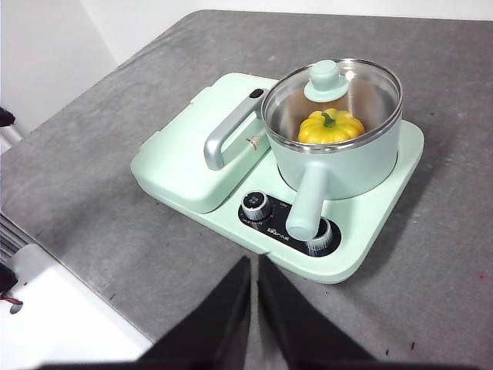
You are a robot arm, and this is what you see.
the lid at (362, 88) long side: 15 cm
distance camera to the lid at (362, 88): 42 cm
